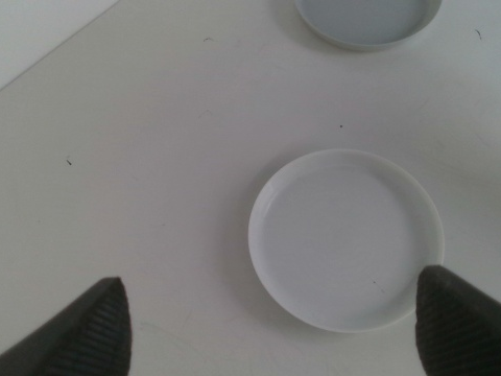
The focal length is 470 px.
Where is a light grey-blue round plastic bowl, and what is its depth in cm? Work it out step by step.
Location: (368, 22)
Edges: (307, 26), (426, 26)
Span in the image = 426 - 307 = 119 px
Actual span: about 14.8 cm
Depth = focal length * actual span / span in the image = 470 * 14.8 / 119 = 58.5 cm
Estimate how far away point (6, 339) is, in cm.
45.5
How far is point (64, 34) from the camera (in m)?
0.594
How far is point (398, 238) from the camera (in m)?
0.459
